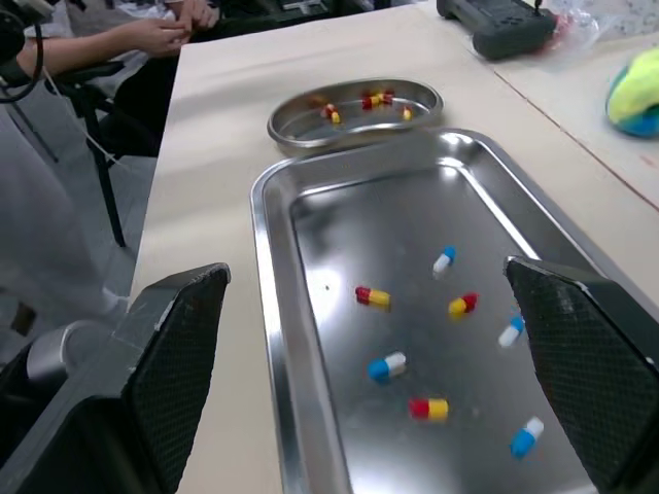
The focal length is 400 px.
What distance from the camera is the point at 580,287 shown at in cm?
7.1

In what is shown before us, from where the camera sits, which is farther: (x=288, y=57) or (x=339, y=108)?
(x=288, y=57)

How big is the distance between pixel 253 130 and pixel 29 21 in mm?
230

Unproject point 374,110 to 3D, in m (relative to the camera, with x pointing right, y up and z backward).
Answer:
(0.048, 0.152, -0.442)

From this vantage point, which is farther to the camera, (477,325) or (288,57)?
(288,57)

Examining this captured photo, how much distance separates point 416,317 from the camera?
251 millimetres

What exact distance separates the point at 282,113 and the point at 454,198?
211 millimetres

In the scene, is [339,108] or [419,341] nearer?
[419,341]

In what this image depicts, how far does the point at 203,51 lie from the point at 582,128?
22.81 inches

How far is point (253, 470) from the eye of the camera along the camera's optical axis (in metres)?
0.197

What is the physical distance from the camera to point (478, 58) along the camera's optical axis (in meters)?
0.508

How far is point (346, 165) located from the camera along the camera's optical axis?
1.163ft

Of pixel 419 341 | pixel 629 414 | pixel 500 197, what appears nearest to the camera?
pixel 629 414

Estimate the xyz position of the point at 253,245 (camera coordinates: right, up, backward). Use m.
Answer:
(-0.059, 0.002, -0.310)

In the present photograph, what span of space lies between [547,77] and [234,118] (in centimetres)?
35.9

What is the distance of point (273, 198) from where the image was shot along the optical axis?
333 mm

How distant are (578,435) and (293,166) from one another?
12.04 inches

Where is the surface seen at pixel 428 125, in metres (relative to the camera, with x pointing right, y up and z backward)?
(0.094, 0.118, -0.382)

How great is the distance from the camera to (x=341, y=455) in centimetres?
19.8

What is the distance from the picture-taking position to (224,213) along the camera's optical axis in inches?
13.47

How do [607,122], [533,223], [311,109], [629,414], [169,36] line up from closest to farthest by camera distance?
[629,414] → [533,223] → [607,122] → [311,109] → [169,36]

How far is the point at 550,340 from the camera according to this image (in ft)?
0.267

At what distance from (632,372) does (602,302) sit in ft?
0.039
